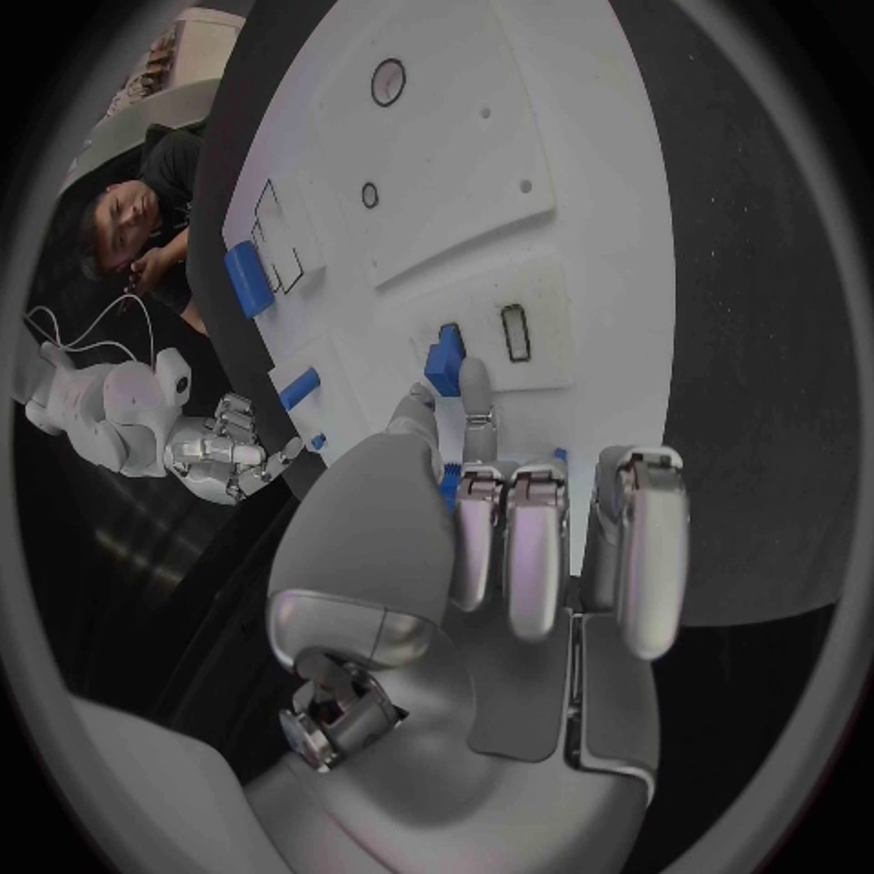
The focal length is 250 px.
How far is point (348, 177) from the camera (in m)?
0.109
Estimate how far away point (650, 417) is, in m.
0.101
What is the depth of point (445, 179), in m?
0.089
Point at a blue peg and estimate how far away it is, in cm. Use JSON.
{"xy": [445, 355], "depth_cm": 12.3}
